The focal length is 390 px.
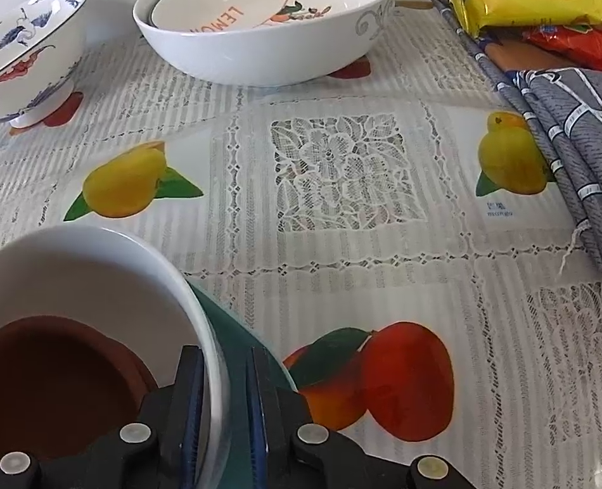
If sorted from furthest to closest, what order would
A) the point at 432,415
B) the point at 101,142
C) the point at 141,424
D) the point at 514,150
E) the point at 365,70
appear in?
the point at 365,70 → the point at 101,142 → the point at 514,150 → the point at 432,415 → the point at 141,424

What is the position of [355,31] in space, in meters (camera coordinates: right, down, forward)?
(0.038, -0.126, 0.208)

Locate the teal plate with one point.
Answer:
(233, 482)

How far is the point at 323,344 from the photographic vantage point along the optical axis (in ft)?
0.56

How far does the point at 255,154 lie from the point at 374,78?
11.6 centimetres

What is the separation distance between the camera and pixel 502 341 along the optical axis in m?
0.16

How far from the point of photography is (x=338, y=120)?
0.783 feet

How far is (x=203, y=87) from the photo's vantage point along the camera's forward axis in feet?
0.90

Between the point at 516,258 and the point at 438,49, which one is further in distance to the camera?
the point at 438,49

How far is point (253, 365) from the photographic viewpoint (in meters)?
0.10

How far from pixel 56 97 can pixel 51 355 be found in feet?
0.93

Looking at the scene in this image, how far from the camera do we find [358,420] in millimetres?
151

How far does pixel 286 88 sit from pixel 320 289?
152mm

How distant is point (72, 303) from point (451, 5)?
392 millimetres

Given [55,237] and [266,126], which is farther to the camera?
[266,126]

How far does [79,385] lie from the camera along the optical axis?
0.10 m

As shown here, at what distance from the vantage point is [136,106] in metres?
0.27

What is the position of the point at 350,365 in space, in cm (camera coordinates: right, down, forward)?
(2.3, 5.2, 16.4)
